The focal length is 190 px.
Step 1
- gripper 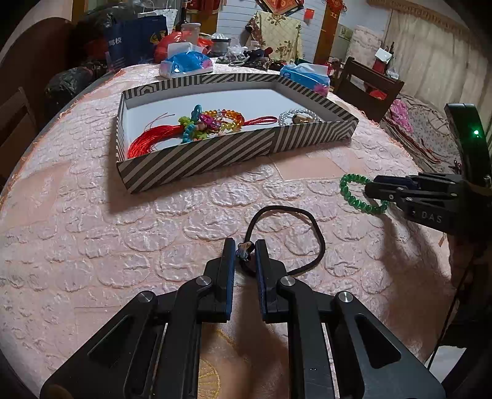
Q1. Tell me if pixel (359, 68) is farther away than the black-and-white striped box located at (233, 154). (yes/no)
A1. yes

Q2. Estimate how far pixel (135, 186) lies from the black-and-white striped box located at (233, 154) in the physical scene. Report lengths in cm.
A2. around 9.3 centimeters

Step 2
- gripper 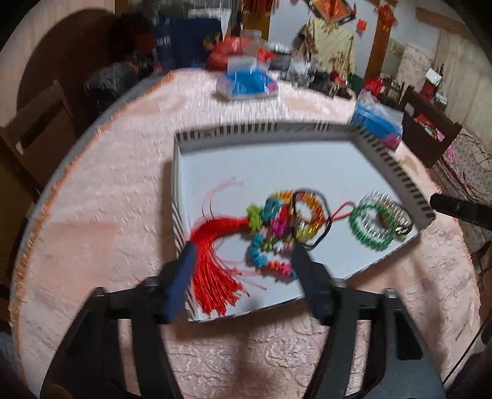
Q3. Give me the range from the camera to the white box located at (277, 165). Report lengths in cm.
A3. around 24.5 centimeters

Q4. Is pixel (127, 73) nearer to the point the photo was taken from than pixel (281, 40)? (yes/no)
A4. yes

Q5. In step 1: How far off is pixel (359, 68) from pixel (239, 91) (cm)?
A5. around 87.7 centimeters

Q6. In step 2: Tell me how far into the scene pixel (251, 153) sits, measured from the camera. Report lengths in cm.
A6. around 25.7 centimeters

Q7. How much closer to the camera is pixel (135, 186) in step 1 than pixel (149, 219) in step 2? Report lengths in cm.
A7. 4.5 centimeters

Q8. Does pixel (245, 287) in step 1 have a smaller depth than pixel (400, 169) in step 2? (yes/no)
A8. yes

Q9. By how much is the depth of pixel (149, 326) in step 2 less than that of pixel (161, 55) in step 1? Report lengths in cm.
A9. 49.6 centimeters

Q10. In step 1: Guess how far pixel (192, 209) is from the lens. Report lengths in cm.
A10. around 14.5 centimeters

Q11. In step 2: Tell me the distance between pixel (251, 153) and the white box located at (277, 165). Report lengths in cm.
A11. around 4.1 centimeters

